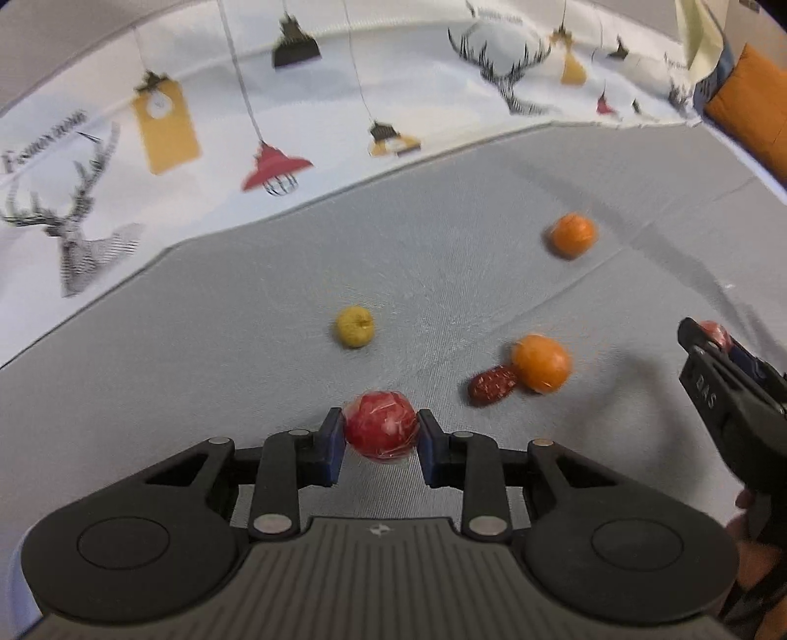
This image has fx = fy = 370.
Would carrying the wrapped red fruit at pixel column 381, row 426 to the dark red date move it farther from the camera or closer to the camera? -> farther
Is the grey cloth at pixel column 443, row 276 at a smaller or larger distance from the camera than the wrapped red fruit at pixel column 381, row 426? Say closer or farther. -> farther
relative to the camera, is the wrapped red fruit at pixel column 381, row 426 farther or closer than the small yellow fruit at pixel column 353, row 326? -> closer
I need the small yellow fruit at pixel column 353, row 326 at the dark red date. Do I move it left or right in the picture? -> right
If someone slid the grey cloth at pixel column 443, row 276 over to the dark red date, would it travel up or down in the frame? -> down
